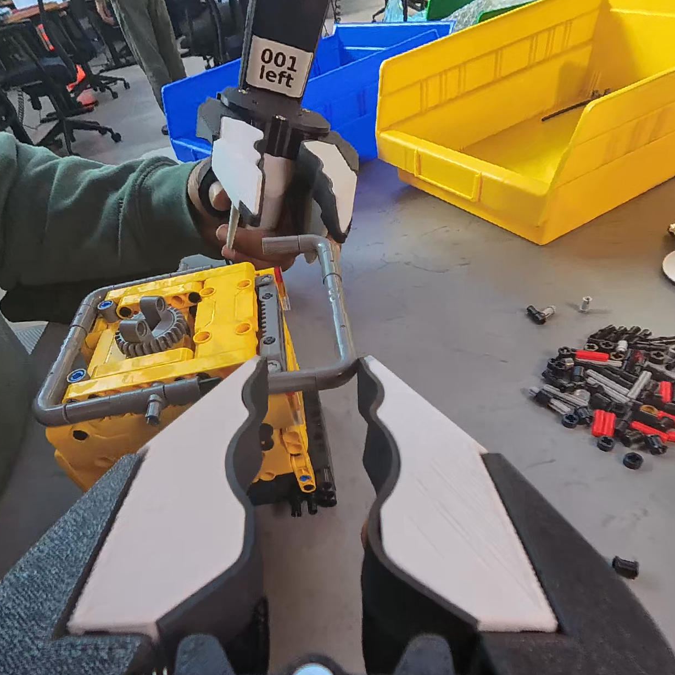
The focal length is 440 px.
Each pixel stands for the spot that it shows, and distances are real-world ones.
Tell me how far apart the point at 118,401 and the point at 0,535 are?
16.7 cm

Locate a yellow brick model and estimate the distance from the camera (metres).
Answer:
[167,333], 0.176 metres

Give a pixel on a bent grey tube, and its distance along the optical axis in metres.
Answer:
(335,311), 0.167 metres

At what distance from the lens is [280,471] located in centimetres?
19.2

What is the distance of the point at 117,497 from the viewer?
7.7 cm

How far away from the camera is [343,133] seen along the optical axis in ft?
1.737

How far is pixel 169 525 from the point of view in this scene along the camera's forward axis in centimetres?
7.1

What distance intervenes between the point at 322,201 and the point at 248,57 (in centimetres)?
13.1

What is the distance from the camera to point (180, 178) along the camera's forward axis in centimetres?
35.8

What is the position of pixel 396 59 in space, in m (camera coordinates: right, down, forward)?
(0.050, -0.241, 0.446)

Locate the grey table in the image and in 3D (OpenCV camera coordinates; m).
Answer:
(582,503), at (0.113, 0.080, 0.202)

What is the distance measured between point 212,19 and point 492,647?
13.078ft

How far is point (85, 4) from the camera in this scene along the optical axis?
4.551 m

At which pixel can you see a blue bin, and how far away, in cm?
[350,65], 49.3 cm

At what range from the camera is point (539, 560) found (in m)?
0.068

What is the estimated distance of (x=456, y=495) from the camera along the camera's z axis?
81 mm

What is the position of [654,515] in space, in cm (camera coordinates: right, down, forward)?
(14.0, 8.1, 19.3)

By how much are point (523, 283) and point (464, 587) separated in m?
0.310
